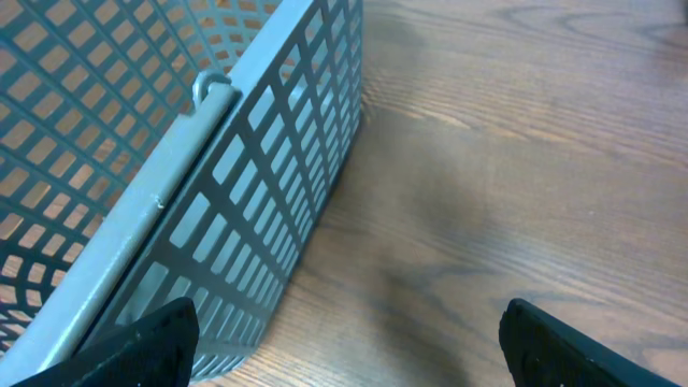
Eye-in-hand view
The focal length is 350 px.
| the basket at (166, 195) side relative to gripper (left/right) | Left. |
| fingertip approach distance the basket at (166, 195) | 3.5 cm. |
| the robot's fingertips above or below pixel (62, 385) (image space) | Above. |
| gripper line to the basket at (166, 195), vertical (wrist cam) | 2.0 cm up. |
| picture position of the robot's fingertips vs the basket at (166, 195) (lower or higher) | Lower. |
